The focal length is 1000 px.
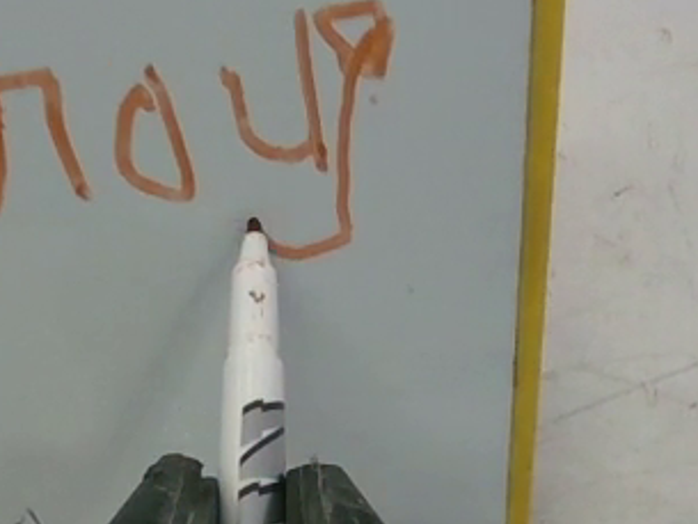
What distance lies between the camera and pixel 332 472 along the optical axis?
12.9cm

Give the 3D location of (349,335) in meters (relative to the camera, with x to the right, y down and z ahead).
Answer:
(0.000, 0.015, 0.198)

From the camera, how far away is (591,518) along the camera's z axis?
0.926ft

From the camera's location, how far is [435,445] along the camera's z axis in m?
0.22

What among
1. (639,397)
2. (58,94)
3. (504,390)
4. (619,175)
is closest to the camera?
(58,94)

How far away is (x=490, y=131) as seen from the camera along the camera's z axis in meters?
0.18

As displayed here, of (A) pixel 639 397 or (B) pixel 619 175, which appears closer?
(A) pixel 639 397

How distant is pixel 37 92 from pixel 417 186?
0.225 feet

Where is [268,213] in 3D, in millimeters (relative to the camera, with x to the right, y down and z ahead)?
(-15, -8, 180)

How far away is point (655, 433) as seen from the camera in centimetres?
30.0

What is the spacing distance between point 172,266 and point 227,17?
4.6cm

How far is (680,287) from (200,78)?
215mm

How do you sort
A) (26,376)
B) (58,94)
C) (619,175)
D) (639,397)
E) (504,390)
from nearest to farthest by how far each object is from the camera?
(58,94) < (26,376) < (504,390) < (639,397) < (619,175)

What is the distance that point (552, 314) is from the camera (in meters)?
0.32

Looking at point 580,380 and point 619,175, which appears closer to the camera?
point 580,380

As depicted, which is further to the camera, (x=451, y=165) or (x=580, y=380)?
(x=580, y=380)

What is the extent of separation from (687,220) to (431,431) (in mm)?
169

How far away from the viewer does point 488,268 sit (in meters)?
0.20

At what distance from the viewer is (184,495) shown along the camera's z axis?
11.8 centimetres

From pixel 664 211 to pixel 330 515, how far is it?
0.26 metres

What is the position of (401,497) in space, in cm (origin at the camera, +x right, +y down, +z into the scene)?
(1.2, 5.5, 22.8)

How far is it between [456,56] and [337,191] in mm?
31

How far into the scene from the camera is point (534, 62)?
17.8 centimetres
